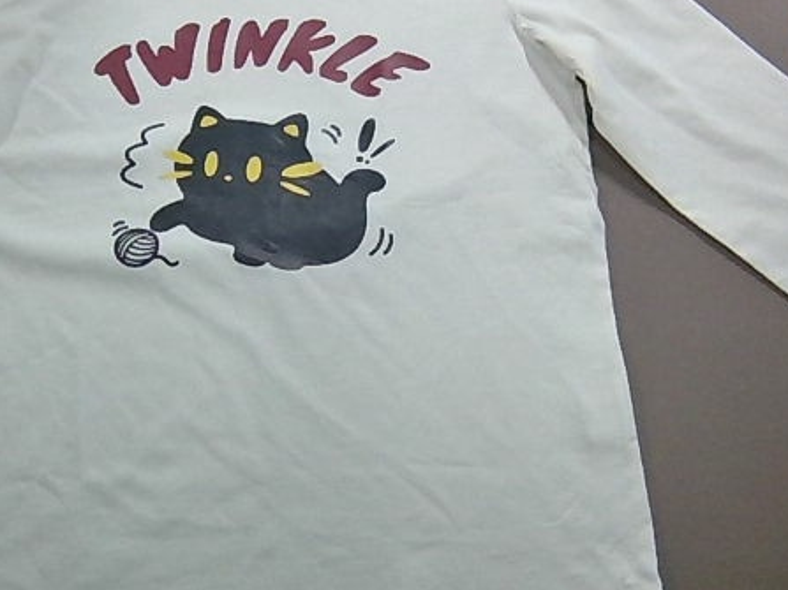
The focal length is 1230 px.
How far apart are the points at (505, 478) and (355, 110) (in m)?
0.286
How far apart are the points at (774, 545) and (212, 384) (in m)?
0.380
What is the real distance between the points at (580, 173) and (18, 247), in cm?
40.2
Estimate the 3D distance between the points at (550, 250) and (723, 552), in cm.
22.8
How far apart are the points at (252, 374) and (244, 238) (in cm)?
9.8
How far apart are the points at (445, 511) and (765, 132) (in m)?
0.369
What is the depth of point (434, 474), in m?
0.810
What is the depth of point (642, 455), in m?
0.814
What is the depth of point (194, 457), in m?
0.813
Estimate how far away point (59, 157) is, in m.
0.884
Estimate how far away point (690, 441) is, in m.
0.821
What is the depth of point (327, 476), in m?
0.804
